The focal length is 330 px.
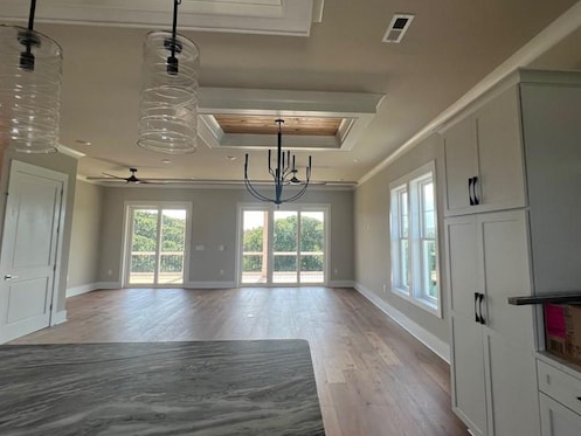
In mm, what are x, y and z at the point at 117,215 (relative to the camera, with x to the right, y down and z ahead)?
(-4233, -84, 8501)

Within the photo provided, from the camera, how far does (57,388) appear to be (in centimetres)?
101

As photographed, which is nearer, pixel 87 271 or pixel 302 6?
pixel 302 6

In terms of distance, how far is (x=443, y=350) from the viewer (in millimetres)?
3576

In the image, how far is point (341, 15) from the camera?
1860 mm

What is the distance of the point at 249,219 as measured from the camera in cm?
849

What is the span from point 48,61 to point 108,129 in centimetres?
332

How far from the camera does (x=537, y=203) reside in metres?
1.65

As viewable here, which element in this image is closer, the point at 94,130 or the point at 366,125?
the point at 366,125

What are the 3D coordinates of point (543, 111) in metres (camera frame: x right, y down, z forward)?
(1.39, -0.59, 1.67)

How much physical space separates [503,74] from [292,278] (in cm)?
680

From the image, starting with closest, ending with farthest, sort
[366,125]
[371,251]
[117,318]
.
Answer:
[366,125] < [117,318] < [371,251]

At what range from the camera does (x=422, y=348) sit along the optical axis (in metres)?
3.89

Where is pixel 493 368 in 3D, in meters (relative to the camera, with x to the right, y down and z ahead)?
(1.25, 0.92, 1.95)

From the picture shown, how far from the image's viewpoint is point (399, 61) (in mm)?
2316

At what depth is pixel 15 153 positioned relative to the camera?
172 inches

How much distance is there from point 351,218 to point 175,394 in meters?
7.84

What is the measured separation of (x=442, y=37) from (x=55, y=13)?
7.59ft

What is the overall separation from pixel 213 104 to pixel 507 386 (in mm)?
2983

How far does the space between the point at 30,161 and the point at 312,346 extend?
4454 millimetres

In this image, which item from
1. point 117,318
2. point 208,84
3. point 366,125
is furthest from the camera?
point 117,318

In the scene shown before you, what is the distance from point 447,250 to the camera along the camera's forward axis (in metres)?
2.51

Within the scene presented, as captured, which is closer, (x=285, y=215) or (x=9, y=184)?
(x=9, y=184)
